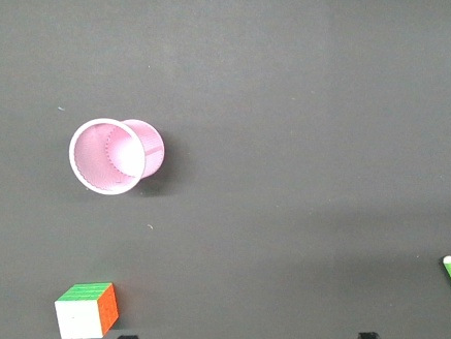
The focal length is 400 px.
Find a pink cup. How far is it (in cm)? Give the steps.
Location: (113, 154)
Edge pixels: (69, 156), (163, 156)
Size in the image = 163 - 69 = 94 px
Real size ~ 11.9 cm
Depth = focal length * real size / size in the image = 400 * 11.9 / 94 = 50.6 cm
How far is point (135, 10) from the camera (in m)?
0.520
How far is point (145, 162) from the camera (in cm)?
47.6
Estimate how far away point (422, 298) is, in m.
0.619
